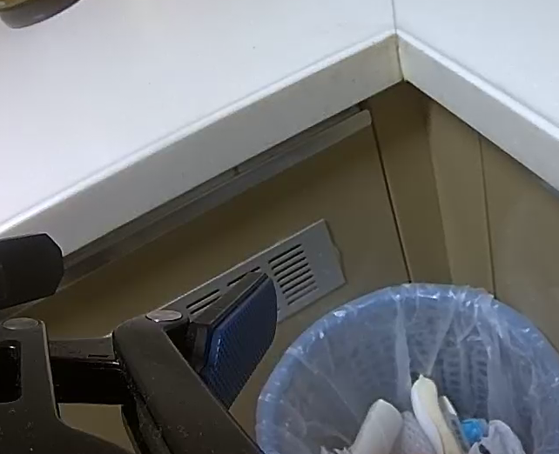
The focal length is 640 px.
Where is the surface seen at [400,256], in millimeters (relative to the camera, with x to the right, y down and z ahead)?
(105, 26, 566)

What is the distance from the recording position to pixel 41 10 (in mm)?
609

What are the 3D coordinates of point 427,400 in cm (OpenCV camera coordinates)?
(13.2, 16.5, 59.0)

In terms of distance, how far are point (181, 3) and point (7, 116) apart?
17.9 cm

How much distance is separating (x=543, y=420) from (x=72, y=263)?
37.5 centimetres

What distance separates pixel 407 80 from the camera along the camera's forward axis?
1.404 ft

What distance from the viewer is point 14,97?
0.51 metres

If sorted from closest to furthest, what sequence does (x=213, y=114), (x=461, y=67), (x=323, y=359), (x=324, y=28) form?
(x=461, y=67) → (x=213, y=114) → (x=324, y=28) → (x=323, y=359)

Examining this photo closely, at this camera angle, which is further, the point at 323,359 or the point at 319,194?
the point at 323,359

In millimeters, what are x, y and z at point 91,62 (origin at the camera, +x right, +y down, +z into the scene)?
(-157, -128, 508)

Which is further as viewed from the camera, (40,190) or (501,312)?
(501,312)

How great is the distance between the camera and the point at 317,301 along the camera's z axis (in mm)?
554

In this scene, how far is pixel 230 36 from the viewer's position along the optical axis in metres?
0.47

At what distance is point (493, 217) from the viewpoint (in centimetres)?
47.1

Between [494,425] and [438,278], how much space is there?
0.493 feet

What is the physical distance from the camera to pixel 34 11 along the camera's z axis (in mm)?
607

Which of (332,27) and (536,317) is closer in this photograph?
(332,27)

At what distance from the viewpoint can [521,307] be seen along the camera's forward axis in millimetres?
507

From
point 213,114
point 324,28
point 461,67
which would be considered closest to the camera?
point 461,67

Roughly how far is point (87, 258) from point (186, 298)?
9.1cm

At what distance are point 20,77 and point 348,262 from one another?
12.81 inches

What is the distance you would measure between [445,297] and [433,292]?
0.040 feet

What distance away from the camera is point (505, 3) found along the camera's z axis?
0.40 metres
